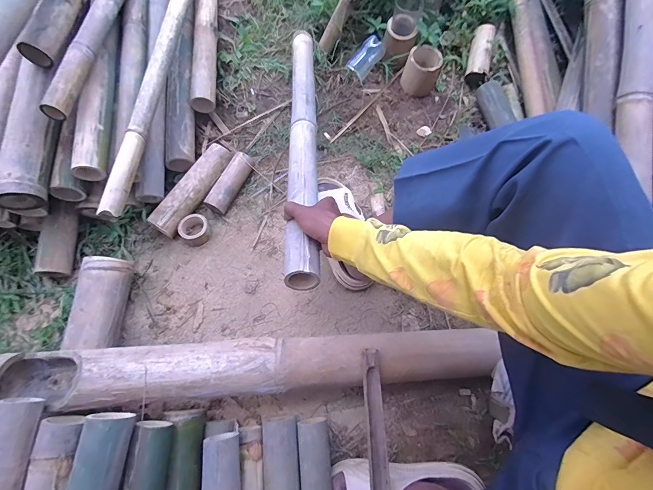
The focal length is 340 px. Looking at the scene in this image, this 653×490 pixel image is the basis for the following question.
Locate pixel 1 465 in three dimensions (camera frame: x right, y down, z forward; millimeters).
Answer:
(-429, 290, 447)

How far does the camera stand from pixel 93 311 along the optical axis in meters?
0.613

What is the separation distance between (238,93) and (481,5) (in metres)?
0.660

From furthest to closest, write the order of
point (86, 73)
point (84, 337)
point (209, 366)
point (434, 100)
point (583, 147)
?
point (434, 100)
point (86, 73)
point (84, 337)
point (209, 366)
point (583, 147)

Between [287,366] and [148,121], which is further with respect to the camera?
[148,121]

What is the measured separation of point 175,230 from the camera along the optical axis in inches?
29.43

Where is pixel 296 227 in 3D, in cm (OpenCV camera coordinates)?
(-4.7, -2.7, 52.6)

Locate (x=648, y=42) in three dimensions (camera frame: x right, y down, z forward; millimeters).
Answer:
(574, -361, 604)

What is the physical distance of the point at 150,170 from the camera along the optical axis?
0.747 m

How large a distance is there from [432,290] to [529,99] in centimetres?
71.1

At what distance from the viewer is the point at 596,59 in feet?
2.197

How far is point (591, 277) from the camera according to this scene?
0.792 feet

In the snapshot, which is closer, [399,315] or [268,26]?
[399,315]

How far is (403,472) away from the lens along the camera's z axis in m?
0.564

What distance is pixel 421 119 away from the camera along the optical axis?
0.877m

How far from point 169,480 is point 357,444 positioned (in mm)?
315

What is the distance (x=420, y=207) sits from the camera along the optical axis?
51.1 cm

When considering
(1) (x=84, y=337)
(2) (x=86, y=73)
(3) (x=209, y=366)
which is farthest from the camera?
(2) (x=86, y=73)

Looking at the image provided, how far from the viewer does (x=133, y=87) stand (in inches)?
28.57

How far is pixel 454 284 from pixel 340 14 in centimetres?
76.2

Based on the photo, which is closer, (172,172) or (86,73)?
(86,73)

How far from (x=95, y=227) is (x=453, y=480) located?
0.860 m

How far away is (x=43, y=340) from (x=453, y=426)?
80.0cm
